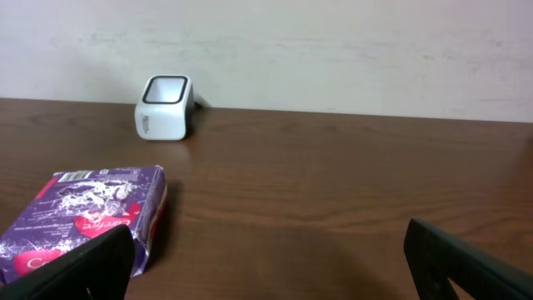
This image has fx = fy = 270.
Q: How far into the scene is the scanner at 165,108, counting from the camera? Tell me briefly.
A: Maybe 0.462 metres.
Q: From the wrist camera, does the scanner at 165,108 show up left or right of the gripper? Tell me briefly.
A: That's left.
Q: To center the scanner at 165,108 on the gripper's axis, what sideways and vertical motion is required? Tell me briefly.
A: Go 0.172 metres left and 0.058 metres down.
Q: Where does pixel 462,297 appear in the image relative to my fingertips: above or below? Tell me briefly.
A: Pixel 462,297 appears below the fingertips in the image.
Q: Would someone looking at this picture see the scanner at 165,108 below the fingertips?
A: No.
